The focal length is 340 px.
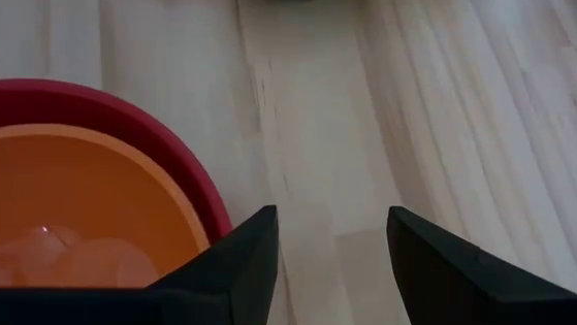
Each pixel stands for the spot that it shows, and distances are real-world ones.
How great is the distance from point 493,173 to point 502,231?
0.054 metres

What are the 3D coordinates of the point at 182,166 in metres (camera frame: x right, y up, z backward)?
(-0.061, -0.002, -0.195)

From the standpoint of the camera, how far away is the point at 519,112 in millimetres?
328

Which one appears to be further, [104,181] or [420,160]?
[420,160]

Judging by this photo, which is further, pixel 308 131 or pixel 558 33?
pixel 558 33

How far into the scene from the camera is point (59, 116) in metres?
0.206

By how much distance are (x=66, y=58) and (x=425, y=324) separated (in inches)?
14.69

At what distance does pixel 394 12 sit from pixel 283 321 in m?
0.323

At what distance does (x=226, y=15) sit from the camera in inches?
13.65

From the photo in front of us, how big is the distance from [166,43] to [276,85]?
11.6 cm

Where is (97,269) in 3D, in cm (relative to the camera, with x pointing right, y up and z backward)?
(-13.1, -7.3, -23.4)

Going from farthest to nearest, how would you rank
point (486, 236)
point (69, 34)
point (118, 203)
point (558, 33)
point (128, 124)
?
point (558, 33) > point (69, 34) > point (486, 236) > point (118, 203) > point (128, 124)

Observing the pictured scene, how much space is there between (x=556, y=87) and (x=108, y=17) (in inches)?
18.27

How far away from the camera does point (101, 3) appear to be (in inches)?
13.56

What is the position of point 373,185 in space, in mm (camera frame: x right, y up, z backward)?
(77, -20, -302)

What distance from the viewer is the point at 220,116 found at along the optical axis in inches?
12.43

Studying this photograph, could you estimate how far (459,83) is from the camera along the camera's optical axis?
33.5 cm

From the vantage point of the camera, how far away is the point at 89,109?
20.1 centimetres

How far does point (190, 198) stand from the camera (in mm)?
194

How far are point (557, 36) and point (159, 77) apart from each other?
1.390 feet

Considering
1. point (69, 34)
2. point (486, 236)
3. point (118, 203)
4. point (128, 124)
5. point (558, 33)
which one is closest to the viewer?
point (128, 124)

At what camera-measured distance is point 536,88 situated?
0.337m

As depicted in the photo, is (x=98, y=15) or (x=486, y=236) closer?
(x=486, y=236)
